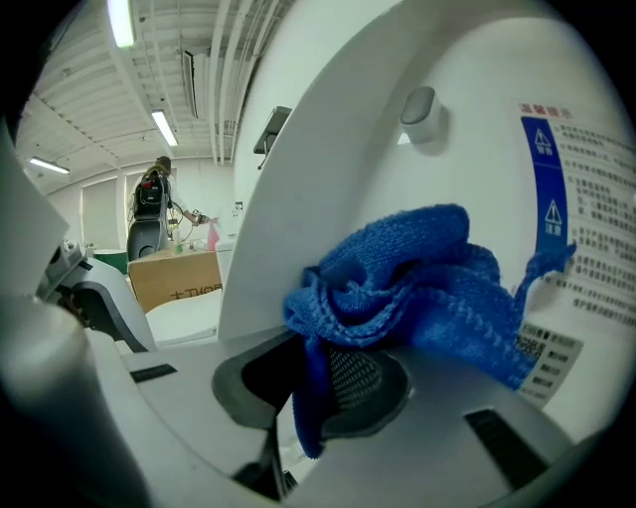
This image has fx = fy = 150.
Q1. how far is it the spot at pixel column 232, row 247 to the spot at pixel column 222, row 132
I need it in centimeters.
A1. About 313.9 cm

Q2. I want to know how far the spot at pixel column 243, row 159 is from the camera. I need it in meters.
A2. About 1.486 m

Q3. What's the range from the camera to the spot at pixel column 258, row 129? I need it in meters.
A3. About 0.822 m

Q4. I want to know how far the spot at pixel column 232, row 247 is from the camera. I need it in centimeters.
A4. About 46.2 cm

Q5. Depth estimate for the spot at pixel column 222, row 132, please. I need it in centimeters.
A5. About 205.8 cm

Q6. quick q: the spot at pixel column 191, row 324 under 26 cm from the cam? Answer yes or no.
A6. No

